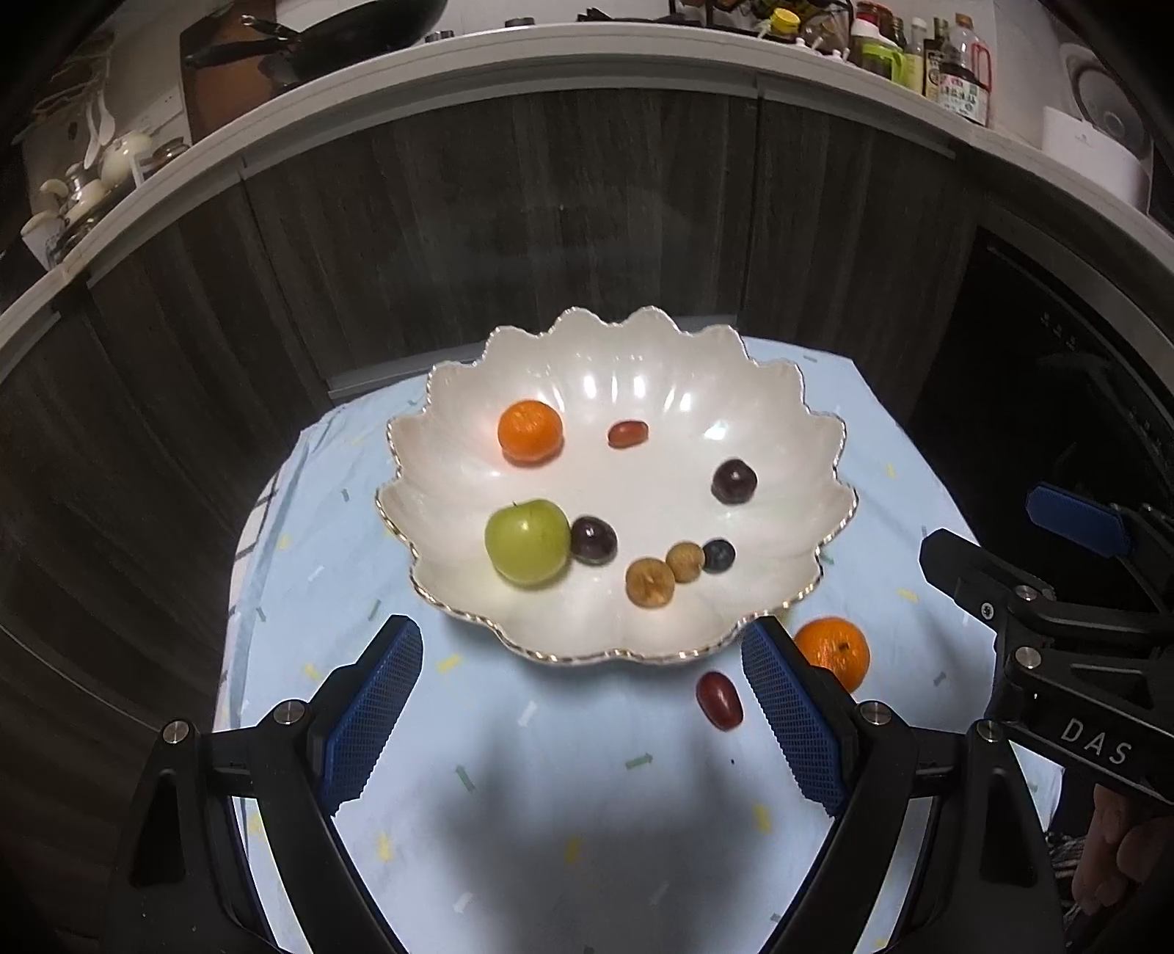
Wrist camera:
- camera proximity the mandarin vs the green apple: green apple
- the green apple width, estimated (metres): 0.045
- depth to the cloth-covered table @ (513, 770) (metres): 0.197
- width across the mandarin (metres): 0.047
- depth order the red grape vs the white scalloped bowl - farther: white scalloped bowl
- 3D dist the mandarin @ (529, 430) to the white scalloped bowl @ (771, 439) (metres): 0.169
